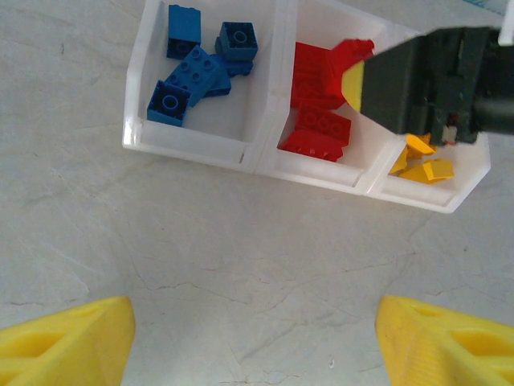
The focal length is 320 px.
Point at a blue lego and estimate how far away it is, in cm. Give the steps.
Position in the image: (185, 20)
Endpoints: (168, 31), (200, 33)
Span in pixels = √((200 − 168)² + (33 − 31)²) = 32 px
Actual span ≈ 3.1 cm
Distance = focal length × actual span / span in pixels = 320 × 3.1 / 32 = 31.0 cm
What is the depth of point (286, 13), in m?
0.293
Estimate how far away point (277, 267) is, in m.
0.315
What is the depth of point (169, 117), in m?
0.272
